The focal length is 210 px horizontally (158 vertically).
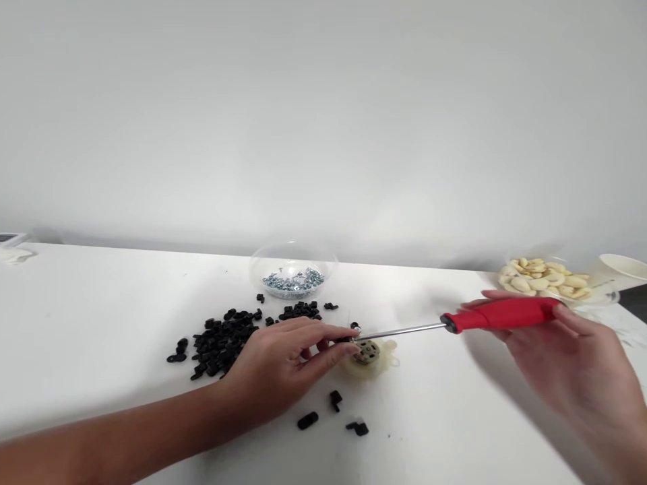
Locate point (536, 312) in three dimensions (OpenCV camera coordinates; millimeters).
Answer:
(209, 92, 224)

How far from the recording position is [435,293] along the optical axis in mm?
372

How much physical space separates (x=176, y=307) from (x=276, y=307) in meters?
0.146

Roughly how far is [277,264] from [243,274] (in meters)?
0.063

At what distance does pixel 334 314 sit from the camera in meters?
0.324

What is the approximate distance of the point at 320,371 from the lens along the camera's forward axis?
20.1 centimetres

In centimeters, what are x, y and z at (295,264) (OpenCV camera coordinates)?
(-5.4, 5.4, 39.7)

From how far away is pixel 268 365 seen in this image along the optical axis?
0.183 m

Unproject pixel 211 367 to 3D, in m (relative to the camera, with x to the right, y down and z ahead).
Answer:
(-0.132, 0.196, 0.243)

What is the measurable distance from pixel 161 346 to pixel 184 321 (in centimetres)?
4.1

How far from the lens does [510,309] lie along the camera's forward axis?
22.7 cm

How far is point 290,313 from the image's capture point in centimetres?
31.2

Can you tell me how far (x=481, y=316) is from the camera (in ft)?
0.741

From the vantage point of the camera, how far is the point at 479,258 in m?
0.531

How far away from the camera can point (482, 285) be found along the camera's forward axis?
1.326ft
